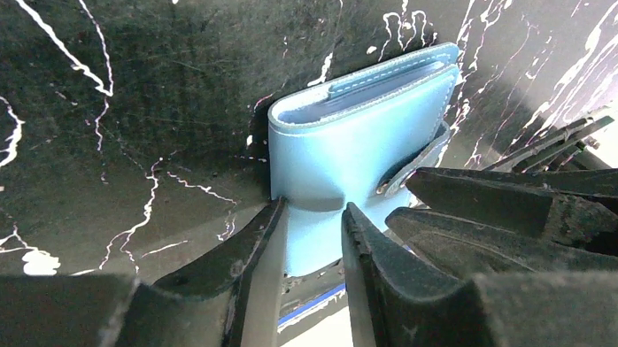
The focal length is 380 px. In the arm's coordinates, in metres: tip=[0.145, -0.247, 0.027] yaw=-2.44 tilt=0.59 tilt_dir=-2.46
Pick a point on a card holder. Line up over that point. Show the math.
Card holder: at (359, 129)
Spot straight below the gripper: (311, 203)
Error right in the picture ≈ 0.016 m
Error up in the picture ≈ 0.036 m
Picture right, in the arm's axes = (cos(yaw), sin(yaw)) = (cos(-2.44), sin(-2.44)) = (-0.764, -0.645)
Picture up, in the arm's axes = (-sin(yaw), cos(yaw)) = (0.645, -0.764)
Move = error right × picture right + error up × picture up = 0.016 × (-0.764, -0.645) + 0.036 × (0.645, -0.764) = (0.011, -0.038) m
Target = tip + move = (0.145, -0.247) + (0.011, -0.038) = (0.156, -0.285) m
Length of the move = √(0.011² + (-0.038)²) = 0.040 m
Lined up already (within 0.02 m)? 0.040 ≥ 0.02, so no
